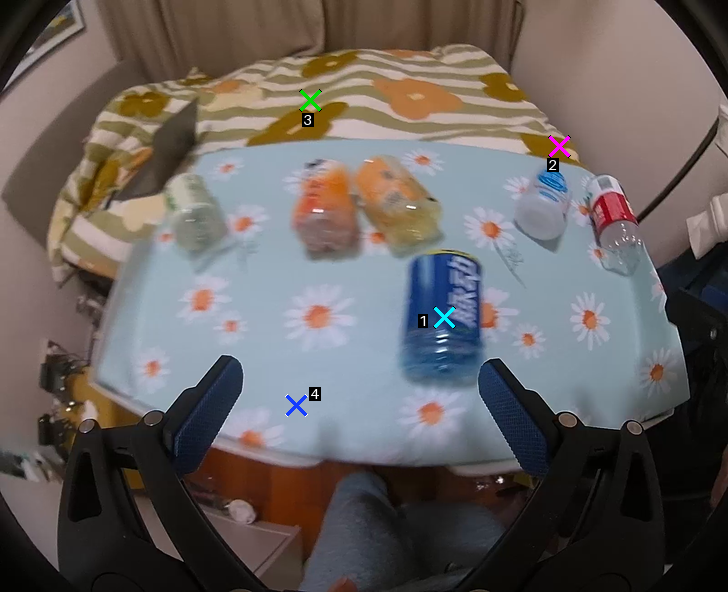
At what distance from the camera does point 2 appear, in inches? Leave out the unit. 18.8
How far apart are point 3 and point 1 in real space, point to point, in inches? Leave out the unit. 35.0
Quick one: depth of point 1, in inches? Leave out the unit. 7.2
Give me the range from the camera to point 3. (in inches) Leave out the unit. 30.7
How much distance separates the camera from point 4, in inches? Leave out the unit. 8.5
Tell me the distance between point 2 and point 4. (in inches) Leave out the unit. 28.0
